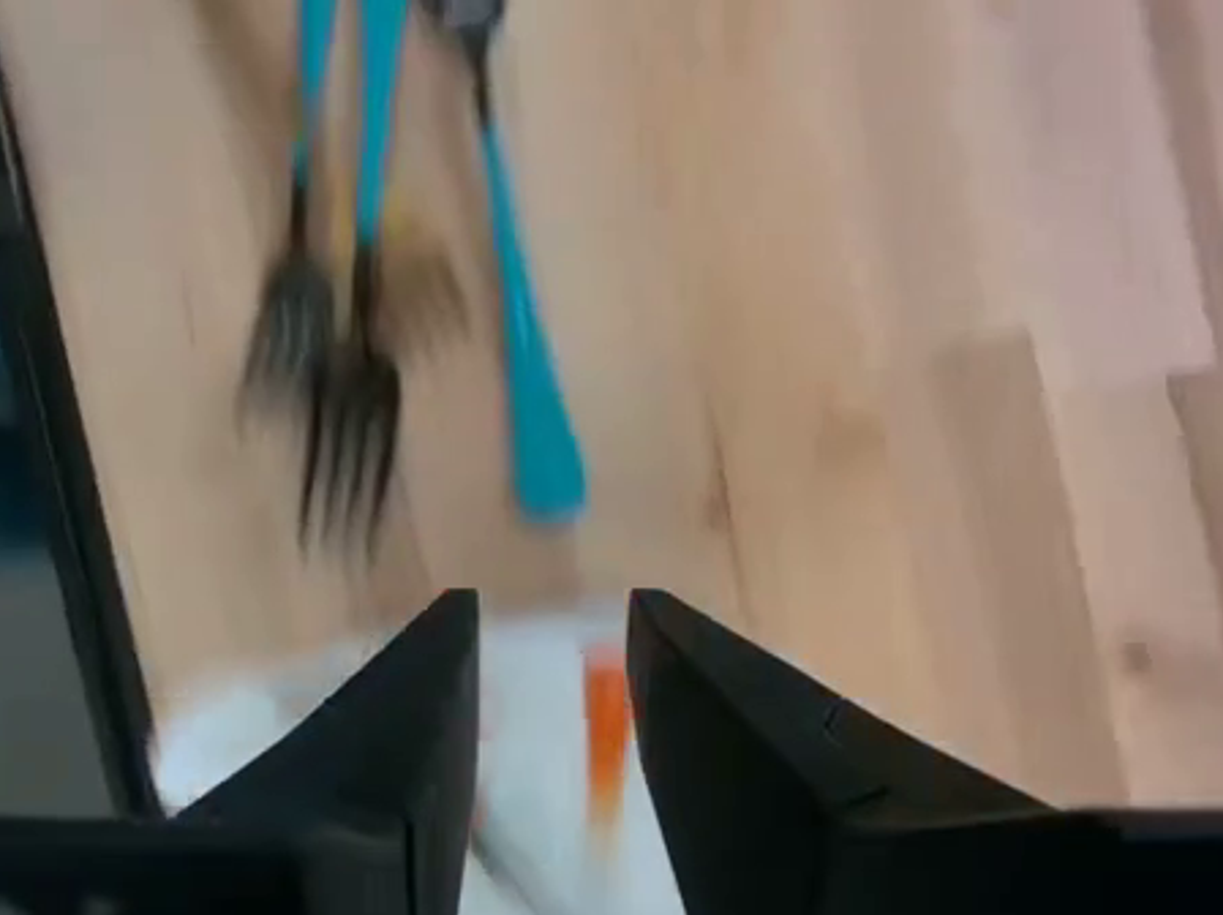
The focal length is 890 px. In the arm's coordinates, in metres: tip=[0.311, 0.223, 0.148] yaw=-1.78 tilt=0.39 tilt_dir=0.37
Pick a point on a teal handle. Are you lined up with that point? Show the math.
Teal handle: pixel (543, 445)
Where the gripper would land: (638, 528)
Gap right in the picture ≈ -0.027 m
Gap up in the picture ≈ 0.024 m
Picture right, in the arm's axes = (cos(yaw), sin(yaw)) = (cos(-1.78), sin(-1.78)) = (-0.208, -0.978)
Picture up, in the arm's axes = (-sin(yaw), cos(yaw)) = (0.978, -0.208)
Move = gap right × picture right + gap up × picture up = -0.027 × (-0.208, -0.978) + 0.024 × (0.978, -0.208) = (0.029, 0.021) m
New position = tip + move = (0.311, 0.223) + (0.029, 0.021) = (0.340, 0.244) m
Length of the move = √(0.029² + 0.021²) = 0.036 m
Lined up (within 0.02 m)? 0.036 ≥ 0.02, so no
